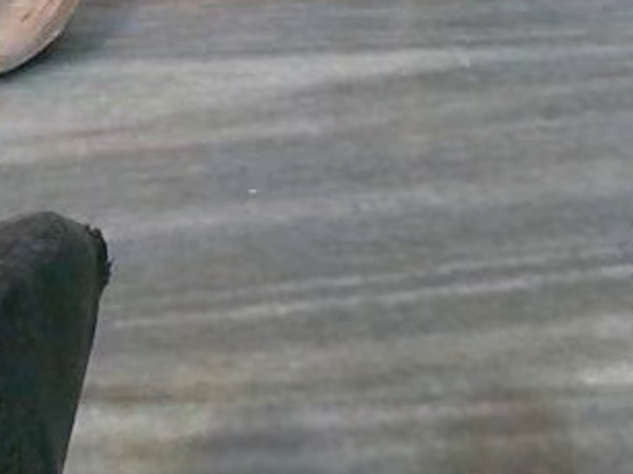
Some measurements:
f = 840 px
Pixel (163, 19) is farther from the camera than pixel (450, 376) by 9.1 cm.
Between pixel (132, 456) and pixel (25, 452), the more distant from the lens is pixel (132, 456).
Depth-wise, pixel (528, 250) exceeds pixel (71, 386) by 5.5 cm.
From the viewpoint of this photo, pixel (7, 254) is 8.3 cm away.
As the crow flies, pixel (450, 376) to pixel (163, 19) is 13.5 cm.
